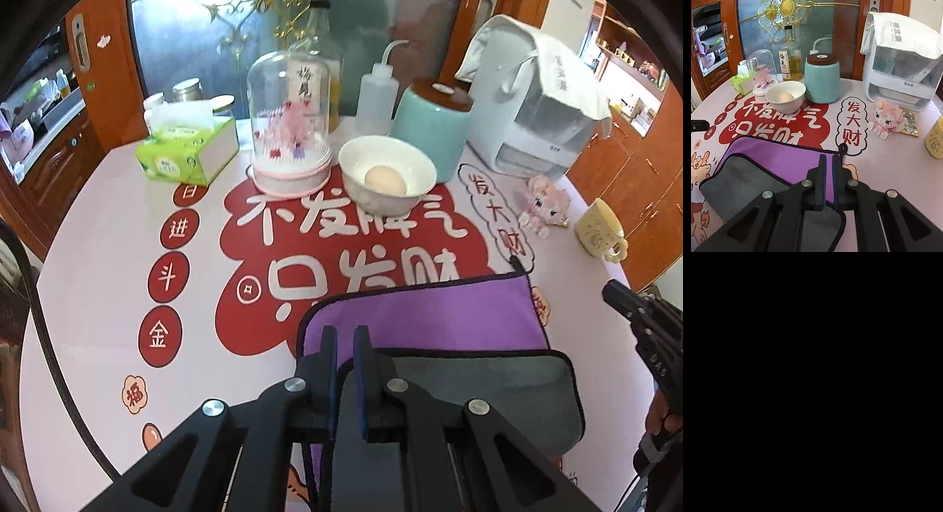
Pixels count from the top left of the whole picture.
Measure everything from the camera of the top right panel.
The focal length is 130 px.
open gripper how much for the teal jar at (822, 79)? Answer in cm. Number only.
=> 10.2
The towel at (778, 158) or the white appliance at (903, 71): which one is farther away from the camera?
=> white appliance
